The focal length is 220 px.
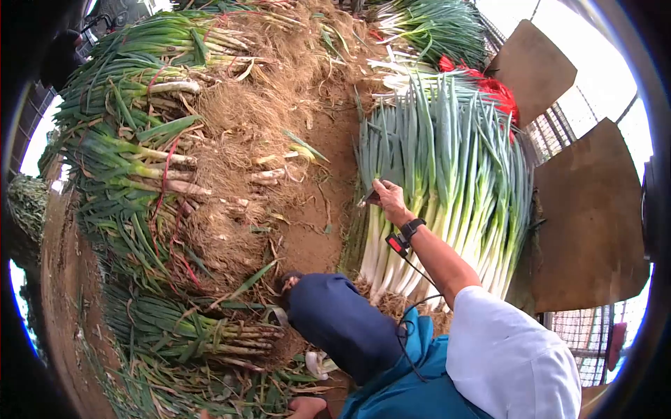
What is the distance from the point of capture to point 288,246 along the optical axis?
2.713 ft

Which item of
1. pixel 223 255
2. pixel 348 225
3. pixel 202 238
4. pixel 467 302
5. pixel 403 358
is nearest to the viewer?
pixel 467 302

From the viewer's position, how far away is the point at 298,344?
2.210 feet

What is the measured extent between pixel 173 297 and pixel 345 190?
91.8 cm

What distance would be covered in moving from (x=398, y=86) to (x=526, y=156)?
1.07 metres

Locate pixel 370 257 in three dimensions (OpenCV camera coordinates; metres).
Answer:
(0.139, 0.178, 0.758)

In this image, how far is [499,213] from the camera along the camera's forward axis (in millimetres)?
651

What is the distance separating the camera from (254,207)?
0.67 m

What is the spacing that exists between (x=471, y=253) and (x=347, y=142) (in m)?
0.72

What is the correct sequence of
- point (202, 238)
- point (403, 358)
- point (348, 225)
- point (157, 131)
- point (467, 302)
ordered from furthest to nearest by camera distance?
point (348, 225) → point (202, 238) → point (157, 131) → point (403, 358) → point (467, 302)

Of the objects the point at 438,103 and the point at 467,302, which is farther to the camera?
the point at 438,103

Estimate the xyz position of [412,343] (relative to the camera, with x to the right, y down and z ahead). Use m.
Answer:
(0.169, 0.284, 0.363)

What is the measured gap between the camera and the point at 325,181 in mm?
909

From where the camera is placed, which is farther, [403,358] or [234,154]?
[234,154]

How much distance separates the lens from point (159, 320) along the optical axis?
1.819 ft

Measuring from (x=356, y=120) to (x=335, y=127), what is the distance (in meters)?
0.12

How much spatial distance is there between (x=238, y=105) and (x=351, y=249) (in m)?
0.66

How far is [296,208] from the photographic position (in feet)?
2.91

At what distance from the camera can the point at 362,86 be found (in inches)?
42.39

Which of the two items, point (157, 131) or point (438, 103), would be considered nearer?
point (157, 131)

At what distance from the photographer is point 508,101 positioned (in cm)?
99.3

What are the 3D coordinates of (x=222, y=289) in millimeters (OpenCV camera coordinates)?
(-400, 297, 667)

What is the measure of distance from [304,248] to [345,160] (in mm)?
423
